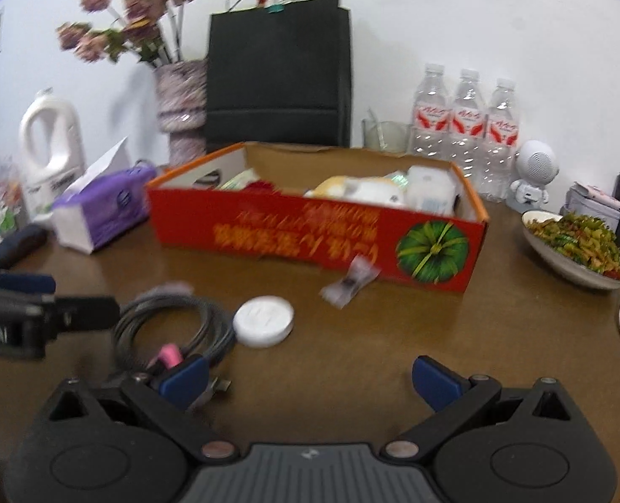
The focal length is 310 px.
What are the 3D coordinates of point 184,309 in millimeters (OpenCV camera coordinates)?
(-101, 45, 236)

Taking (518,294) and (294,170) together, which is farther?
(294,170)

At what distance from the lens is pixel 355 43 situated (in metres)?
0.490

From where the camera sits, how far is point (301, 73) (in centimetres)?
44.7

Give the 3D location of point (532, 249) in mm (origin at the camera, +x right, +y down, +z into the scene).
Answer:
(290, -10, 335)

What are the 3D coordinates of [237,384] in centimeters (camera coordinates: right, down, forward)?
(-4.5, 8.0, 17.5)

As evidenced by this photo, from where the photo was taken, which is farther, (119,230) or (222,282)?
(119,230)

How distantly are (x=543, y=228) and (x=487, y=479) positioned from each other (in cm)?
40.4

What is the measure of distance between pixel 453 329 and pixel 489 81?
1.583ft

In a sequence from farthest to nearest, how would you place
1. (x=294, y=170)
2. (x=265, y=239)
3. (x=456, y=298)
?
1. (x=294, y=170)
2. (x=265, y=239)
3. (x=456, y=298)

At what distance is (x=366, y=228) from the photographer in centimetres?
24.8

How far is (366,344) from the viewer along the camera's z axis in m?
0.205

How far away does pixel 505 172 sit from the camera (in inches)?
18.15

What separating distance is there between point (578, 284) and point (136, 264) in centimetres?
49.9

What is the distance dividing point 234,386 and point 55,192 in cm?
46.5

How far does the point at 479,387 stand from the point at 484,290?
214mm

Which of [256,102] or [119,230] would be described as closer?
[119,230]

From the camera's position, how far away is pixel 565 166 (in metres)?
0.442

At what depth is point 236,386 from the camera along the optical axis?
174 mm

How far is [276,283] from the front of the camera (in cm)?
26.7

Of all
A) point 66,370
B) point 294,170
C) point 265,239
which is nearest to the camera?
point 66,370

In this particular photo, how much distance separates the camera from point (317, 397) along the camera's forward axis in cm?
16.8

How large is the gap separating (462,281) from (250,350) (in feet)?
0.592
